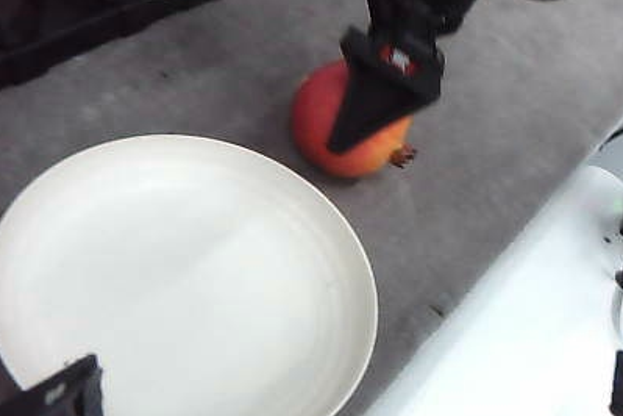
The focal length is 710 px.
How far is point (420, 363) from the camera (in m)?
0.43
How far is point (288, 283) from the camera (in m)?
0.42
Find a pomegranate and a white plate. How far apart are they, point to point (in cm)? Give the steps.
Pomegranate: pixel (319, 96), depth ≈ 46.0 cm
White plate: pixel (177, 258), depth ≈ 40.9 cm
Offset in the image plane ≈ 12.9 cm
Depth offset = 46.0 - 40.9 = 5.1 cm
Total distance = √(offset in the image plane² + depth offset²) = √(12.9² + 5.1²) = 13.9 cm
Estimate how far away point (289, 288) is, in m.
0.42
